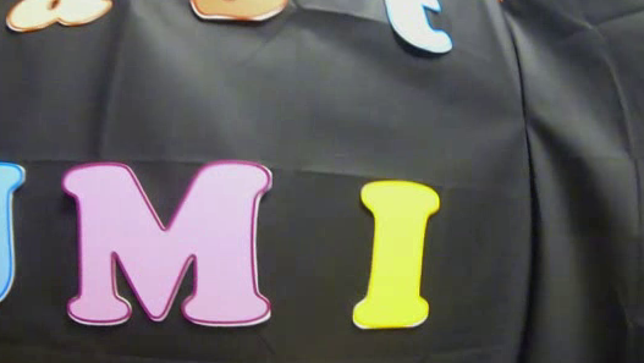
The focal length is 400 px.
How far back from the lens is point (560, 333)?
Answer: Point (560, 333) has a depth from the camera of 0.693m.
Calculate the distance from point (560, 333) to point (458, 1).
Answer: The vector from point (560, 333) to point (458, 1) has a length of 1.016m.
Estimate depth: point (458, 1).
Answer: Point (458, 1) sits 0.998m from the camera.
